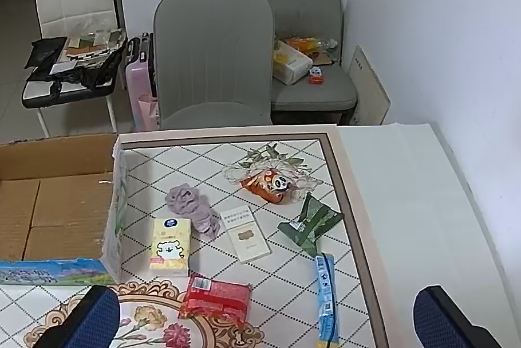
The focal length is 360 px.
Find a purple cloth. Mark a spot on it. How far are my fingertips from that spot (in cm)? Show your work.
Where the fingertips would meet: pixel (267, 284), depth: about 12.9 cm
Purple cloth: pixel (192, 206), depth: about 62.0 cm
Forward = object depth - fingertip depth = 62.0 - 12.9 = 49.1 cm
Right of the fingertips: about -12.8 cm
Down from the fingertips: about -0.2 cm
Straight-line distance = sqrt(forward^2 + right^2 + down^2) = sqrt(49.1^2 + (-12.8)^2 + (-0.2)^2) = 50.7 cm
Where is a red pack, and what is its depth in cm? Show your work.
Location: (217, 298)
Opposite edges: (185, 294), (249, 307)
Apparent size = sqrt((249 - 185)^2 + (307 - 294)^2) = 65 px
True size: about 10.2 cm
Distance from the camera = focal length * true size / apparent size = 360 * 10.2 / 65 = 56.5 cm
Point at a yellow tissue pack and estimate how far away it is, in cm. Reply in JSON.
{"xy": [171, 246], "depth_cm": 55.2}
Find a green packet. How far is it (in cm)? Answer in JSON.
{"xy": [310, 226], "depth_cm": 59.1}
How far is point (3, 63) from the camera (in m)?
1.959
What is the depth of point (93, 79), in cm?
122.2
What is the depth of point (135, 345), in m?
0.490
